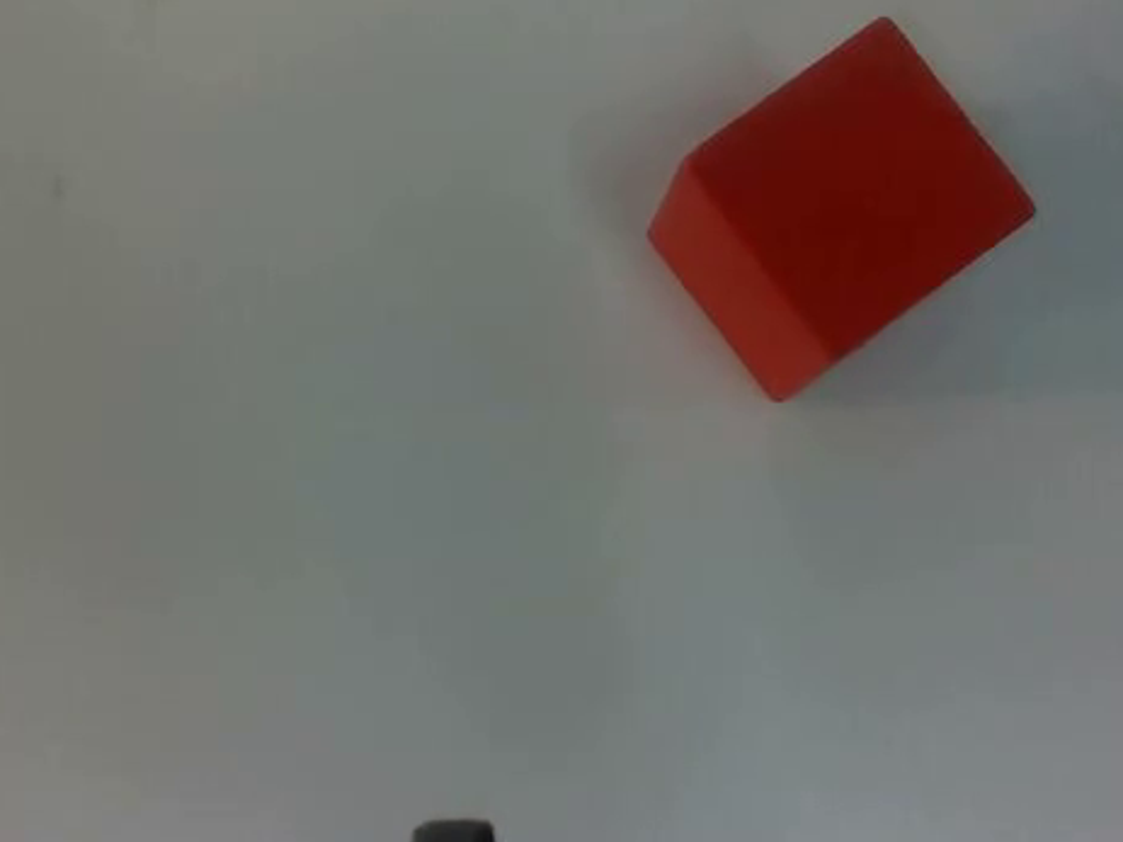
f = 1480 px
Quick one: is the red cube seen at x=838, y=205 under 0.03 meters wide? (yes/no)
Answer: No.
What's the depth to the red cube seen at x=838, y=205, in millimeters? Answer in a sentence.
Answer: The camera sees the red cube seen at x=838, y=205 at a depth of 282 millimeters.
